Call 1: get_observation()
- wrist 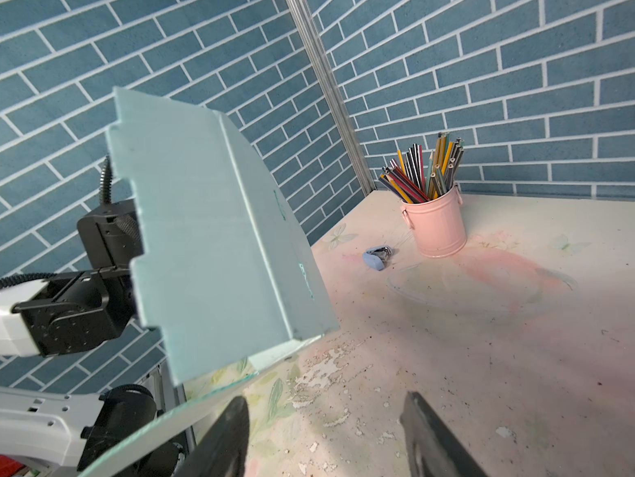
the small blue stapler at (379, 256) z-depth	57.4cm
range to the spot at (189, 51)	62.7cm
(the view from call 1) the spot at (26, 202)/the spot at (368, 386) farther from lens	the spot at (26, 202)
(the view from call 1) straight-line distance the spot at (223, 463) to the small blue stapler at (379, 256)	52.9cm
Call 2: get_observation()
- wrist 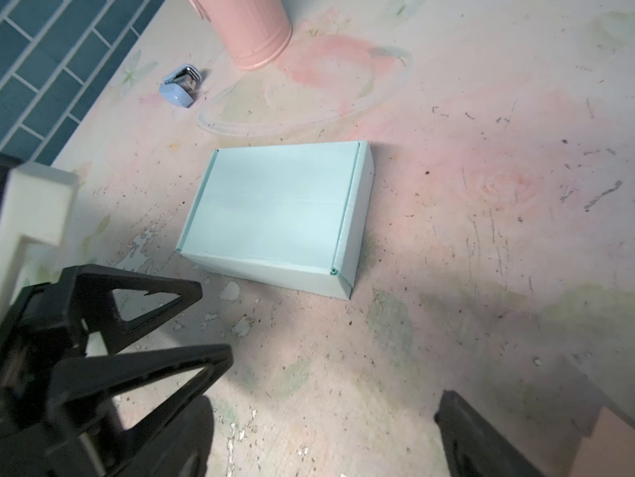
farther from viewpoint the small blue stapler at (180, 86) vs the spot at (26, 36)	the spot at (26, 36)
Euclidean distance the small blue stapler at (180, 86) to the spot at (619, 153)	45.9cm
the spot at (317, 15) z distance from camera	37.5cm
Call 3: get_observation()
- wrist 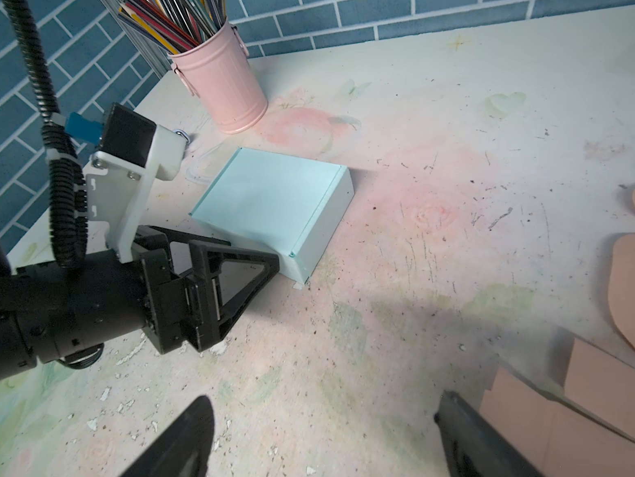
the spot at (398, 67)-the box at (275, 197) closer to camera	the box at (275, 197)
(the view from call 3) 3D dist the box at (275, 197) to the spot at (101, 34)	67.3cm
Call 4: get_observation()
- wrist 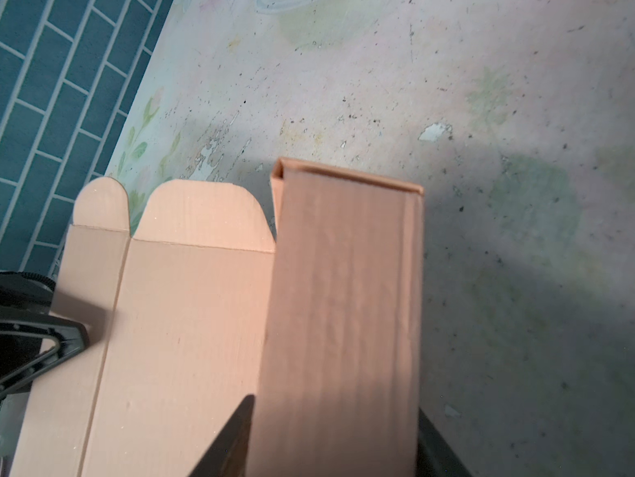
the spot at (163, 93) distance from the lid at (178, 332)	40.6cm
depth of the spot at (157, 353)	16.5cm
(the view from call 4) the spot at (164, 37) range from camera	50.2cm
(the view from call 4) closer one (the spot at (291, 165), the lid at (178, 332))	the spot at (291, 165)
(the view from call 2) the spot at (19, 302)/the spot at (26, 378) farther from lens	the spot at (19, 302)
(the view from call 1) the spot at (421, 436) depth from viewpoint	7.2cm
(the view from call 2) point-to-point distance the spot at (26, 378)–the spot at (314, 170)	19.8cm
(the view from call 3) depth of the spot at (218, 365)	25.4cm
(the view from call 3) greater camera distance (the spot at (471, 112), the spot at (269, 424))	the spot at (471, 112)
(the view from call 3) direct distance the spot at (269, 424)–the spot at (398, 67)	43.8cm
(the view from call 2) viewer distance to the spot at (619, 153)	18.7cm
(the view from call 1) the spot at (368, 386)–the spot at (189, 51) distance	72.2cm
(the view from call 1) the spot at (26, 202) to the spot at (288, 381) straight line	57.3cm
